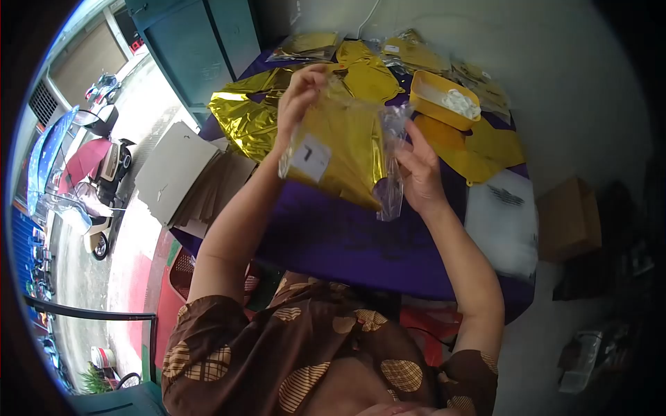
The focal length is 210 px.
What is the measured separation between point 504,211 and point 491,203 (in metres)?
0.043

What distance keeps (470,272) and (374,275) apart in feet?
0.545

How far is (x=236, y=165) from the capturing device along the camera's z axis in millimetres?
394

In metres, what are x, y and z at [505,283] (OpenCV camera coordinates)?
(0.356, 0.162, 0.320)

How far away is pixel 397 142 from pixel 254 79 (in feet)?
1.656

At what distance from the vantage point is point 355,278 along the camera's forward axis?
369 millimetres

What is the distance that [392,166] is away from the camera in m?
0.297

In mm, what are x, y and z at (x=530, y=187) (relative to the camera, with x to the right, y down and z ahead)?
(516, -52, 386)

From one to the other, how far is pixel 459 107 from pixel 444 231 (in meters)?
0.336

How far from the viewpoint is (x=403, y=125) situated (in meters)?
0.310

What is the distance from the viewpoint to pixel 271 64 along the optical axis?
1.833 ft

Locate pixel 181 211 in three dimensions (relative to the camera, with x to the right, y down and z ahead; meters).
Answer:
(-0.278, 0.009, 0.308)

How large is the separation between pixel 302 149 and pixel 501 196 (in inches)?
17.38

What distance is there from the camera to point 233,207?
281 millimetres

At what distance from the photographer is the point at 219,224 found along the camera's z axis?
0.892ft

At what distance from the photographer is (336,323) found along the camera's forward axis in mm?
261

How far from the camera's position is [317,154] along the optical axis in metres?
0.230
